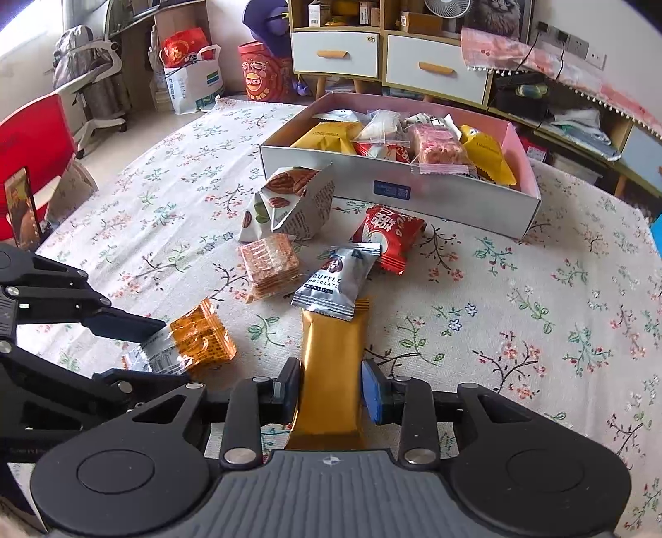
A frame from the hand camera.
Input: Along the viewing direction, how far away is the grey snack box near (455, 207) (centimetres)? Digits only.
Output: 23.6
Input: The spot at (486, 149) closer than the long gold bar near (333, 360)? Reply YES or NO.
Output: NO.
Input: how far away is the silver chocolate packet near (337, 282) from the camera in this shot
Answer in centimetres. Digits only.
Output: 18.4
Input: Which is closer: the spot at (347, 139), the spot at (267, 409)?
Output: spot at (267, 409)
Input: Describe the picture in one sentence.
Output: Black robot grippers reach over a floral cloth scattered with wrapped snacks, with an open box of more packets behind them and a furnished room in the background.
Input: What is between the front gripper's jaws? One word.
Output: Bar
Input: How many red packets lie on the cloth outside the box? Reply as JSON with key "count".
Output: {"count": 1}
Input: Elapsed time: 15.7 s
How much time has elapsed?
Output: The elapsed time is 15.7 s.
